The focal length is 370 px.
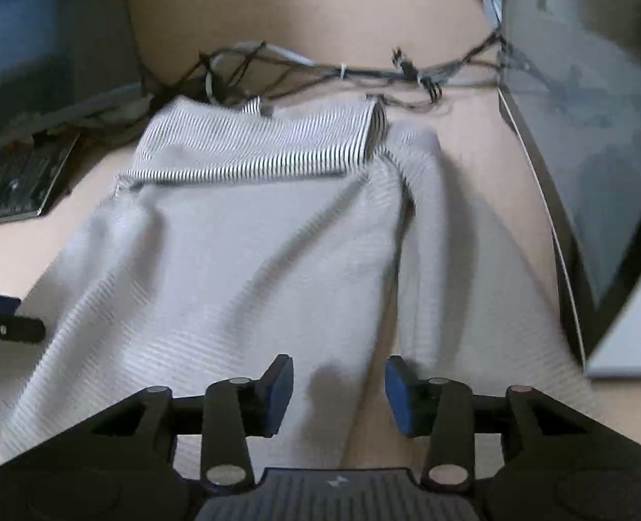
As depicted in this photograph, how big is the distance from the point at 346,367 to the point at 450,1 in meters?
0.44

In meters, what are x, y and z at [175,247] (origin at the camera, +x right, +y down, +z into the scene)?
(-0.111, -0.010, 0.273)

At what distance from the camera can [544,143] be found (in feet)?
0.77

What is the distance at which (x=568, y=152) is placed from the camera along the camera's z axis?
18.9 centimetres

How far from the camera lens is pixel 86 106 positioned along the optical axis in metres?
0.34

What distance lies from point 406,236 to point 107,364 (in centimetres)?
19.9

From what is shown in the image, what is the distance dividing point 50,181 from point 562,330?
541 mm

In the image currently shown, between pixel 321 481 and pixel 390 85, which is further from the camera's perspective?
pixel 390 85

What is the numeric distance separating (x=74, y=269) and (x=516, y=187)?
0.37 meters

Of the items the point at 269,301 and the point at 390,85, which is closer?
the point at 269,301

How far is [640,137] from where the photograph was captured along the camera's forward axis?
0.344 feet

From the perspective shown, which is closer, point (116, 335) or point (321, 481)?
point (321, 481)

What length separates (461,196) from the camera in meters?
0.26

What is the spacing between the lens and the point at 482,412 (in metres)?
0.08

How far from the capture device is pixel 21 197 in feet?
1.25

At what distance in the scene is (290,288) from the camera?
212 mm

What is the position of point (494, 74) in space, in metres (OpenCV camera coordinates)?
(0.215, -0.238, 0.396)

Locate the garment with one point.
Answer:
(242,256)
